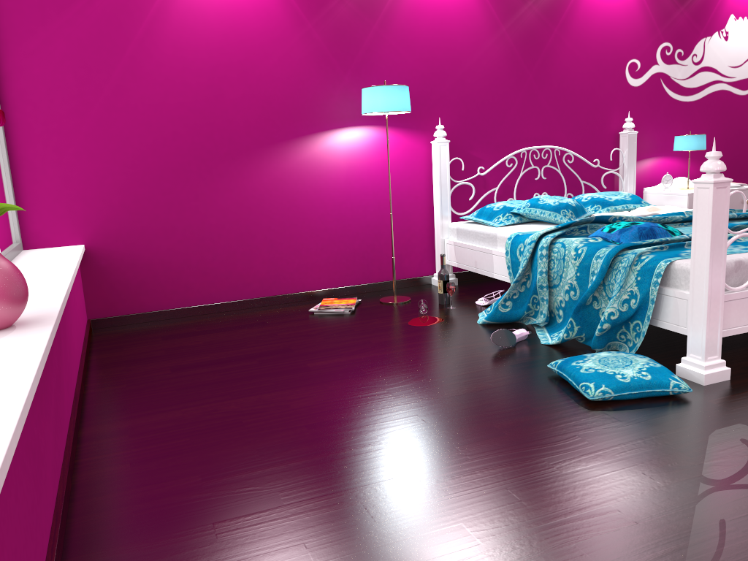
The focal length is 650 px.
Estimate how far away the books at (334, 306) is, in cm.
403.1
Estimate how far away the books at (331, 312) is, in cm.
403.6
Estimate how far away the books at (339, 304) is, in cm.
403.4
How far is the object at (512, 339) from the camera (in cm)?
312.0
